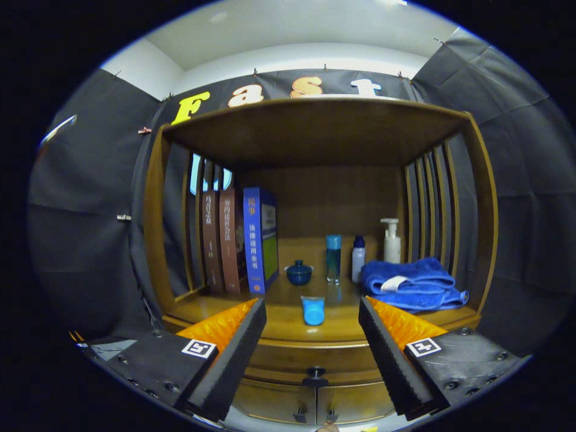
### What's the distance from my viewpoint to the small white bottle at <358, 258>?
About 17.4 inches.

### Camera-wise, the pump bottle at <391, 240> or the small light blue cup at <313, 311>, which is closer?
The small light blue cup.

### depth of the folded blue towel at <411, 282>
About 9.9 inches.

